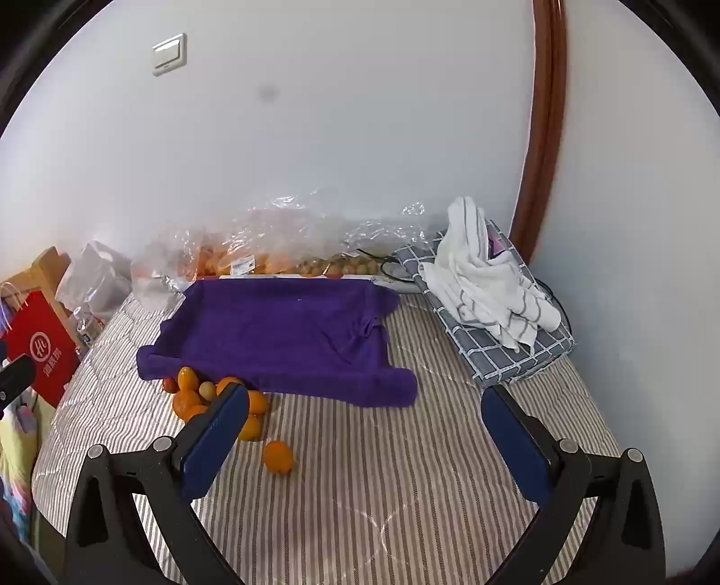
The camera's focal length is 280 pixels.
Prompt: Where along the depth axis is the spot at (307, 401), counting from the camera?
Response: 32.2 cm

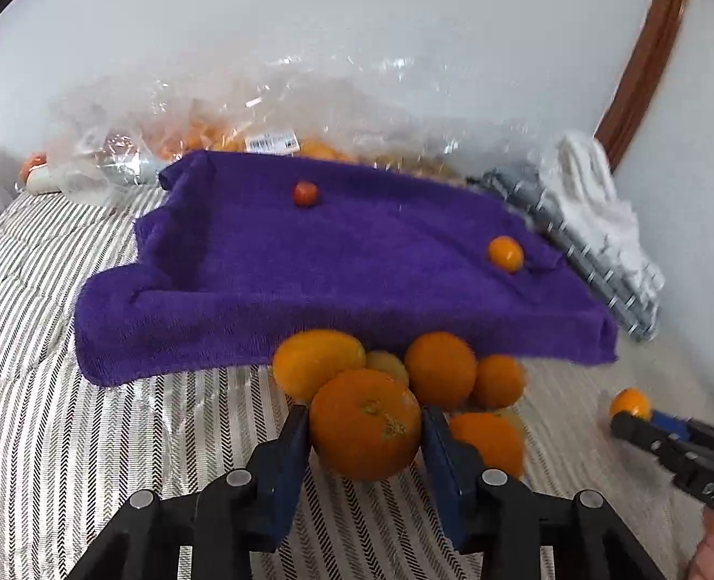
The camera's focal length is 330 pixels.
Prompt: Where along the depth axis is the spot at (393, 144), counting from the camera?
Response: 38.4 cm

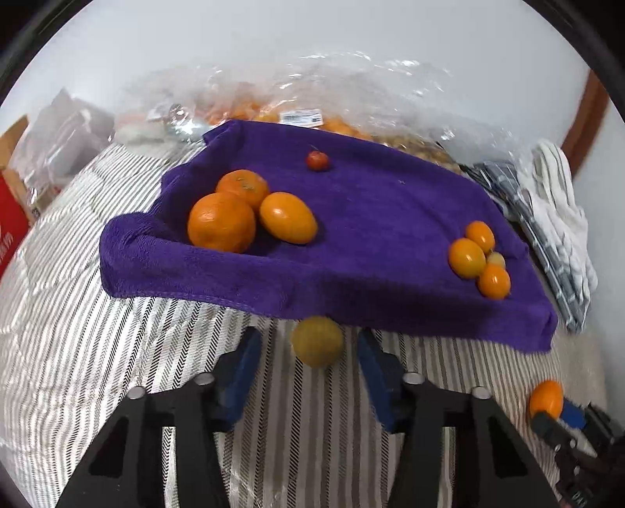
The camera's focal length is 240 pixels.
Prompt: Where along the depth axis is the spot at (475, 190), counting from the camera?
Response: 24.9 cm

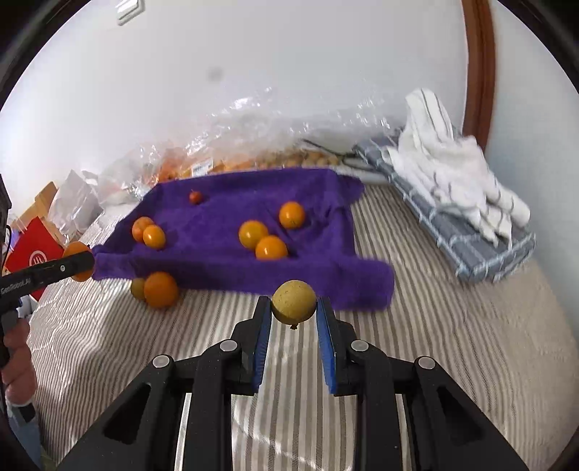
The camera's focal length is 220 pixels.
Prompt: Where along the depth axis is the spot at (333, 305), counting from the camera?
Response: 18.8 cm

